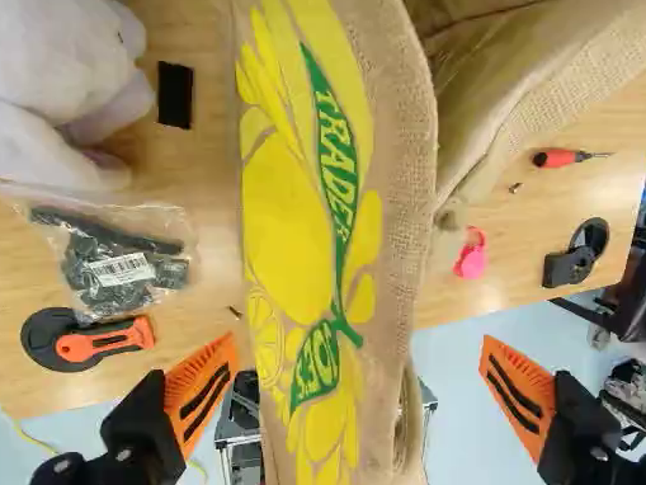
Input: the surface at (509, 78) or the surface at (303, 271) nearer to camera
Output: The surface at (509, 78) is closer to the camera.
Input: Between the surface at (225, 457) and the lavender plush toy located at (42, 61), which is further from where the shot was taken?
Output: My answer is the surface at (225, 457).
Input: When you look at this photo, can you tell me which of the two, the surface at (50, 92) or the surface at (489, 404), is positioned farther away from the camera that took it?
Output: The surface at (489, 404), I'd say.
Input: Compute the depth of the surface at (447, 390) in camera coordinates. A rough figure will do.
Output: The surface at (447, 390) sits about 140 cm away.
Input: need distance the surface at (509, 78) to the surface at (447, 390)
A rough figure will do.
Output: About 160 cm.
